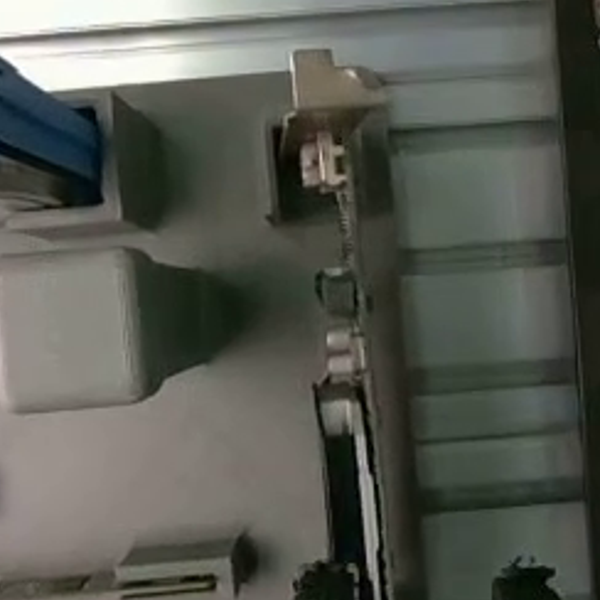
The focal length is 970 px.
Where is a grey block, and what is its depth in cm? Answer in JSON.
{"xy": [92, 330], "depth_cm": 17.3}
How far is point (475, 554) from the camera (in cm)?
32.3
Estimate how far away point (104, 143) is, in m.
0.274
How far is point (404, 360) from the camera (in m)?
0.321
